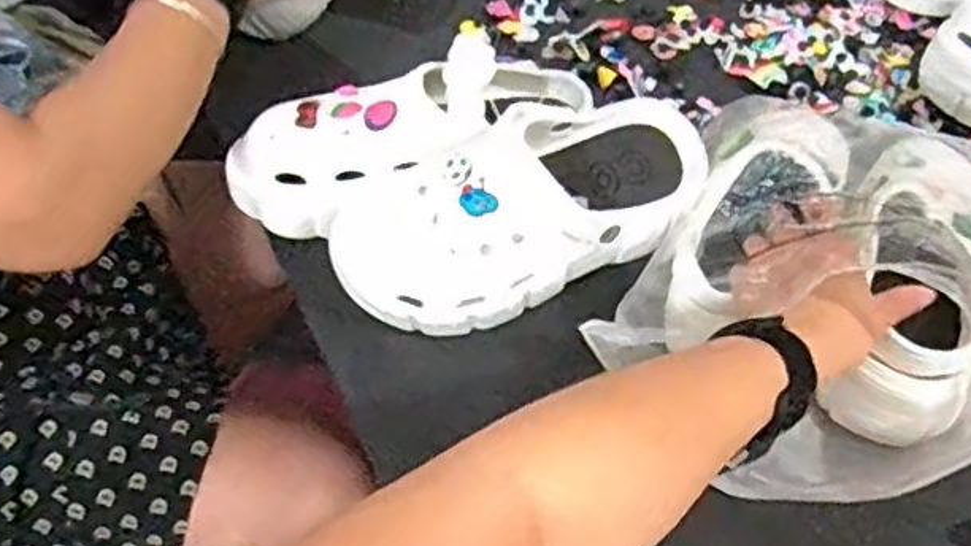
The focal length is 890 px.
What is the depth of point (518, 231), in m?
0.548
